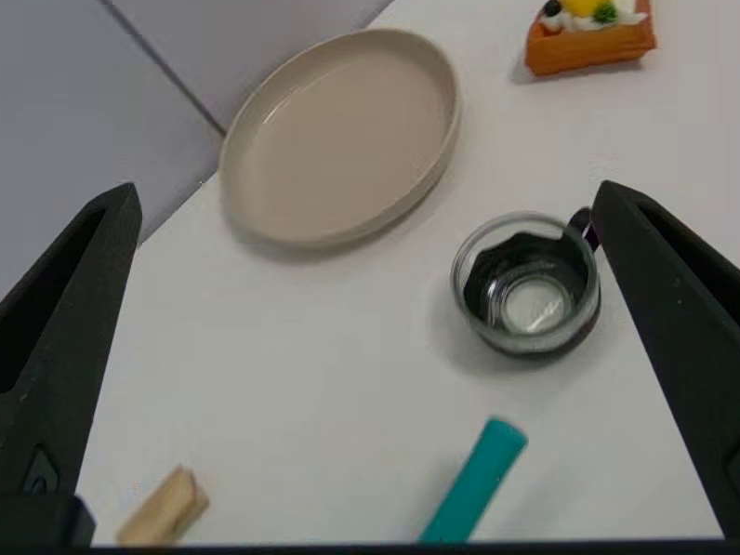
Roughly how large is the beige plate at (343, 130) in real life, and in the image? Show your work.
Real span: about 20.8 cm
Edges: (228, 207), (454, 72)
Apparent span = sqrt((454 - 228)^2 + (207 - 72)^2) = 263 px
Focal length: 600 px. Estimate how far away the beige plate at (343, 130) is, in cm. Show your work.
Distance = focal length * real span / apparent span = 600 * 20.8 / 263 = 47.5 cm
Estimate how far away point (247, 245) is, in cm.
49.8
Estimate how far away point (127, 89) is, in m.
0.500
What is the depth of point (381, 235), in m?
0.442
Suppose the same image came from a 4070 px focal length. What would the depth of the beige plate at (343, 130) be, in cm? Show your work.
Distance = focal length * real span / apparent span = 4070 * 20.8 / 263 = 321.9 cm
